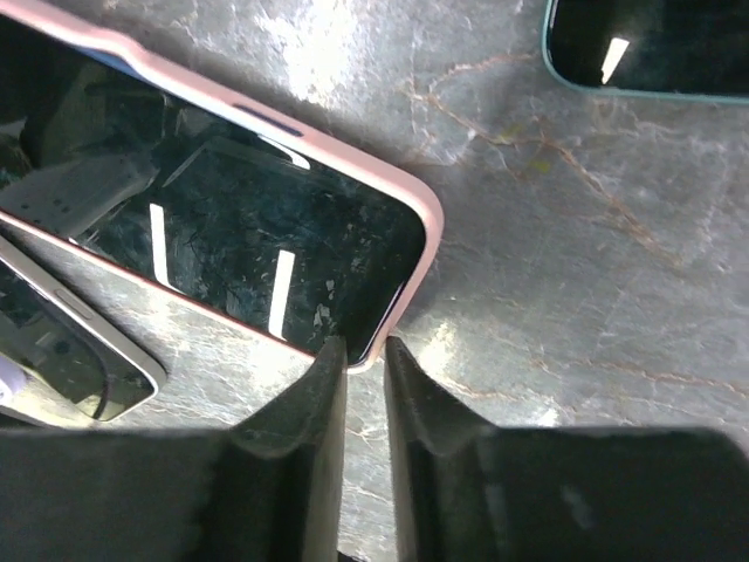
Distance of the black phone at (x=664, y=47) from the gripper fingertips? Answer: ~10.7 cm
The pink-cased phone at (x=199, y=90), left of the hand or right of it? Answer: left
Along the gripper's pointing direction, how far is the fingertip plane from the pink-cased phone at (x=199, y=90)? Answer: ~3.1 cm
